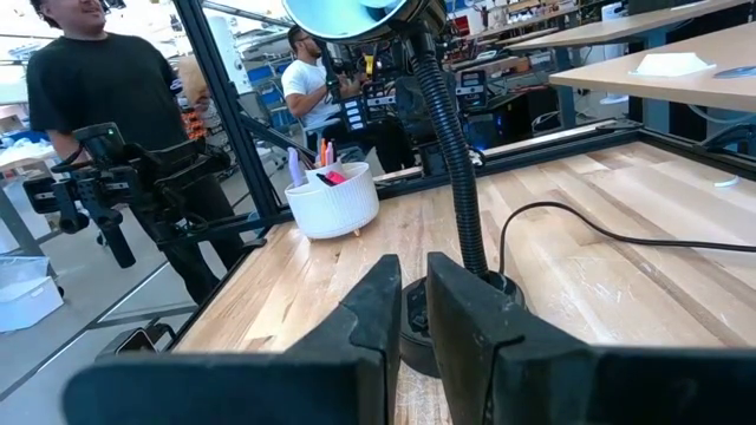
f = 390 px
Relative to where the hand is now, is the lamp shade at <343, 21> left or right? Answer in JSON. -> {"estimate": "left"}
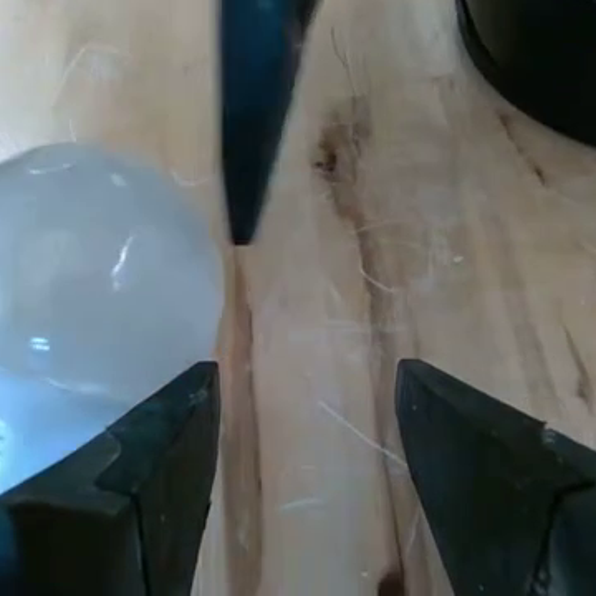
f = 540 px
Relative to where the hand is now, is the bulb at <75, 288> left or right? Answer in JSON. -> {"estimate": "left"}
